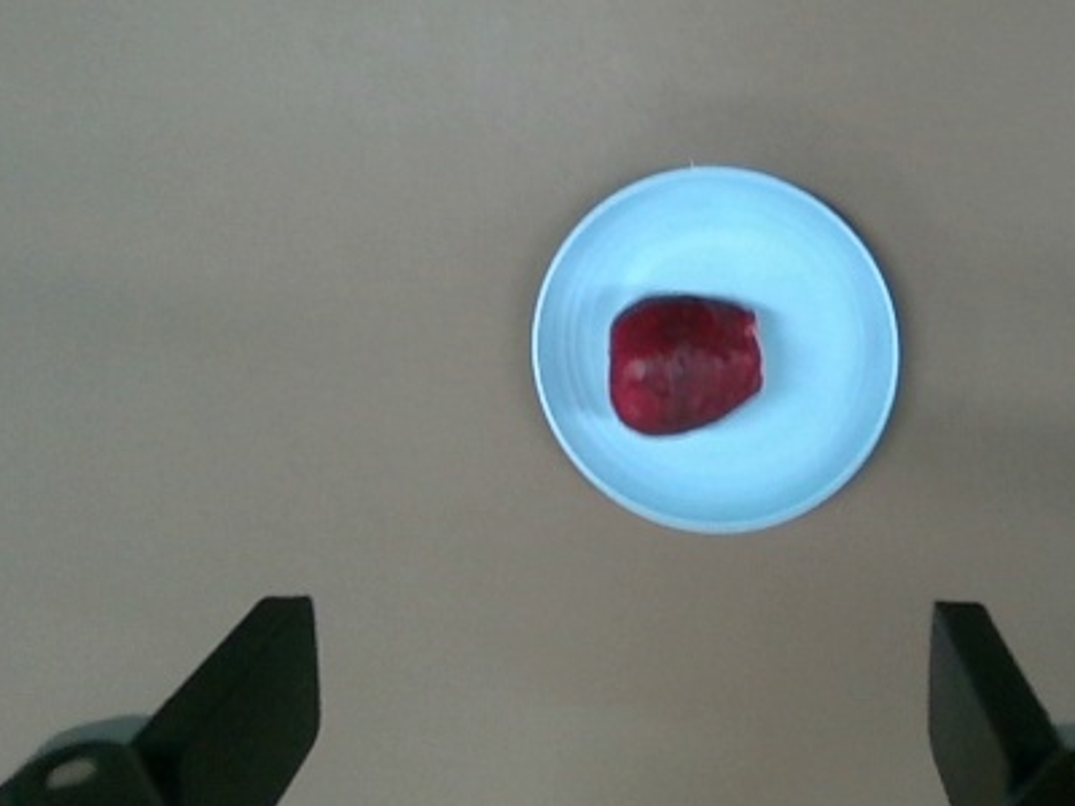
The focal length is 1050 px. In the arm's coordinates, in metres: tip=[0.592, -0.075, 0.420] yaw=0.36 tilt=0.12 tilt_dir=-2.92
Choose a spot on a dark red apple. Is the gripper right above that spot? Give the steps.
Dark red apple: at (683, 350)
Spot straight below the gripper: (752, 338)
Gap right in the picture ≈ -0.033 m
Gap up in the picture ≈ -0.003 m
Picture right, in the arm's axes = (cos(yaw), sin(yaw)) = (cos(0.36), sin(0.36)) = (0.936, 0.352)
Picture up, in the arm's axes = (-sin(yaw), cos(yaw)) = (-0.352, 0.936)
Move = gap right · picture right + gap up · picture up = -0.033 · (0.936, 0.352) + (-0.003) · (-0.352, 0.936) = (-0.030, -0.014) m
New position = tip + move = (0.592, -0.075) + (-0.030, -0.014) = (0.562, -0.089) m
Length of the move = √((-0.030)² + (-0.014)²) = 0.033 m
Lined up (within 0.02 m)? 0.033 ≥ 0.02, so no
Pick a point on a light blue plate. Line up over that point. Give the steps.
Light blue plate: at (743, 237)
Spot straight below the gripper: (752, 338)
Gap right in the picture ≈ -0.007 m
Gap up in the picture ≈ 0.050 m
Picture right, in the arm's axes = (cos(yaw), sin(yaw)) = (cos(0.36), sin(0.36)) = (0.936, 0.352)
Picture up, in the arm's axes = (-sin(yaw), cos(yaw)) = (-0.352, 0.936)
Move = gap right · picture right + gap up · picture up = -0.007 · (0.936, 0.352) + 0.050 · (-0.352, 0.936) = (-0.024, 0.044) m
New position = tip + move = (0.592, -0.075) + (-0.024, 0.044) = (0.568, -0.031) m
Length of the move = √((-0.024)² + 0.044²) = 0.050 m
Lined up before the move (within 0.02 m)? 0.050 ≥ 0.02, so no
